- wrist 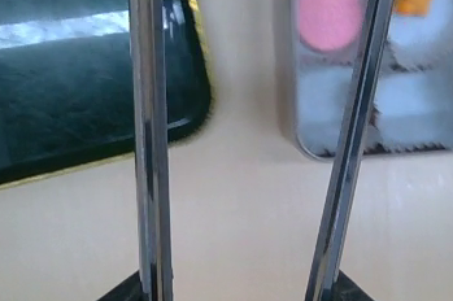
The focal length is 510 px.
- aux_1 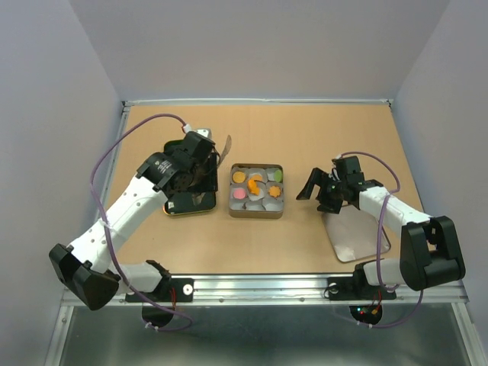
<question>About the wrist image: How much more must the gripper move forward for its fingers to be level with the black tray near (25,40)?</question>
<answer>I'd say 193 millimetres.</answer>
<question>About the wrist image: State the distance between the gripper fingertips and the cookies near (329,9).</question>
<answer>That's about 210 millimetres.</answer>
